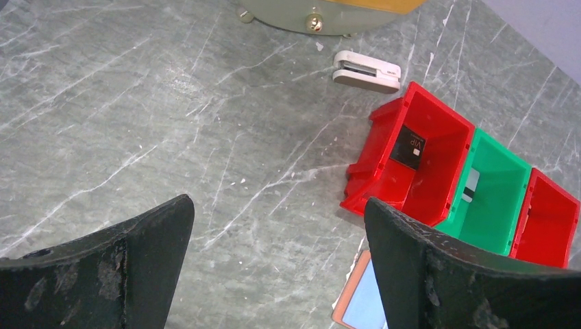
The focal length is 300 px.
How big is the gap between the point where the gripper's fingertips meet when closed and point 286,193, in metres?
0.25

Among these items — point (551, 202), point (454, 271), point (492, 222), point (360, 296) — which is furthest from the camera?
point (551, 202)

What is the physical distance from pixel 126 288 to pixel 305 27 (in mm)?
374

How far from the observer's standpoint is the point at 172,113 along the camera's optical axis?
0.36m

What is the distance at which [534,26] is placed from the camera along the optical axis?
21.55 inches

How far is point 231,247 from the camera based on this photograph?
36.7 cm

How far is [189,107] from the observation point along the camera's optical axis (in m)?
0.36

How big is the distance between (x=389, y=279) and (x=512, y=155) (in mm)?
435

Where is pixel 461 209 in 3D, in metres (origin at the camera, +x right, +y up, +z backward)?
(0.283, -0.071, -0.484)

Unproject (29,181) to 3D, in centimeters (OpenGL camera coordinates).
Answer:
(-27.3, -1.6, -30.7)

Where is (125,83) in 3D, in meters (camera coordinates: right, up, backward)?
(-0.192, 0.097, -0.343)

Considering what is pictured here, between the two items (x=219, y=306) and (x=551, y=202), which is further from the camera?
(x=551, y=202)

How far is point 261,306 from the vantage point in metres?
0.37

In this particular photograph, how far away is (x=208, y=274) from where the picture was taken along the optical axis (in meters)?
0.36

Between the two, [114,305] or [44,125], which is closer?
[114,305]

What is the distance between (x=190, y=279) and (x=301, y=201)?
0.17 m

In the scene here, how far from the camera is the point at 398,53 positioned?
1.546ft

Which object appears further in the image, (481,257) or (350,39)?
(350,39)

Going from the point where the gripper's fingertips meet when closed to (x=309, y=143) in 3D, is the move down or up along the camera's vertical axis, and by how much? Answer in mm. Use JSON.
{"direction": "up", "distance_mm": 49}

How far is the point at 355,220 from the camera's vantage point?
424mm

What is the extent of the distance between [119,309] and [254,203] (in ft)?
0.97

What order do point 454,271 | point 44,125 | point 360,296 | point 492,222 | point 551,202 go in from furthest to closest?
point 551,202 → point 492,222 → point 360,296 → point 44,125 → point 454,271

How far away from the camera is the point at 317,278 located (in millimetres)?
399

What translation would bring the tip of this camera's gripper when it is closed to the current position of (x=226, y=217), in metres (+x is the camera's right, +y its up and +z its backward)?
(-0.073, -0.046, -0.218)

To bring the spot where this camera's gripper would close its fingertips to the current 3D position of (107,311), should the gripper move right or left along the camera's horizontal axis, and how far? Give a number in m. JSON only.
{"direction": "left", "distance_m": 0.043}

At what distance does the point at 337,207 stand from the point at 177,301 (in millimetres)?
234

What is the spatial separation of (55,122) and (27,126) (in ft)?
0.08
